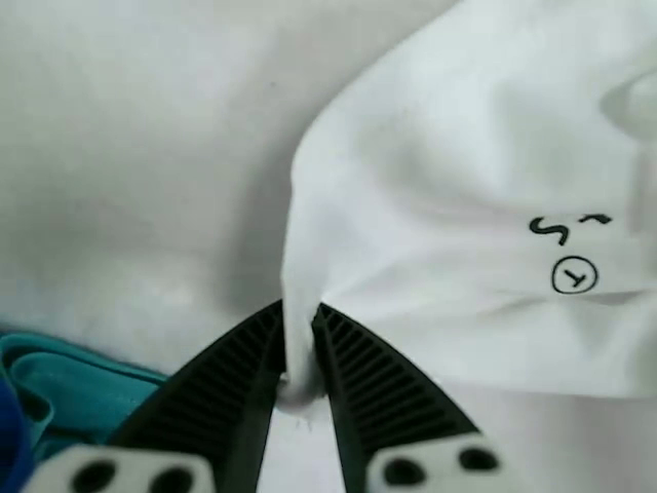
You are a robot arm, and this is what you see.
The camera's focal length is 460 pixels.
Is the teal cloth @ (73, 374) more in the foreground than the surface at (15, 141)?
no
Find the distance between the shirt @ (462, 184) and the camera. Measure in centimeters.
12.8 centimeters
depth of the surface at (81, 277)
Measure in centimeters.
13.9 centimeters
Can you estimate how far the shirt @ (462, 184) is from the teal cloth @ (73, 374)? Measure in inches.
5.2 inches
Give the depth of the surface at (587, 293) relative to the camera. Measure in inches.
5.9 inches
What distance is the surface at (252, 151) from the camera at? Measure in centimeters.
12.4 centimeters
